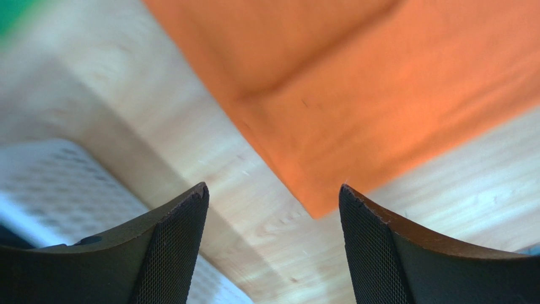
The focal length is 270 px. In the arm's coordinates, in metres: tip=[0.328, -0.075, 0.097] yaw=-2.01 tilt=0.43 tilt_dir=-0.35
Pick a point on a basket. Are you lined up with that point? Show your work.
Basket: at (57, 184)
Going straight down, the gripper lands at: (278, 128)
Offset right in the picture ≈ -0.154 m
Offset up in the picture ≈ -0.023 m
Picture right, in the arm's axes = (cos(yaw), sin(yaw)) = (cos(-2.01), sin(-2.01)) = (-0.425, -0.905)
Picture up, in the arm's axes = (-sin(yaw), cos(yaw)) = (0.905, -0.425)
Move = offset right × picture right + offset up × picture up = -0.154 × (-0.425, -0.905) + (-0.023) × (0.905, -0.425) = (0.045, 0.149) m
New position = tip + move = (0.328, -0.075) + (0.045, 0.149) = (0.373, 0.074) m
Length of the move = √(0.045² + 0.149²) = 0.156 m
Lined up (within 0.02 m)? 0.156 ≥ 0.02, so no
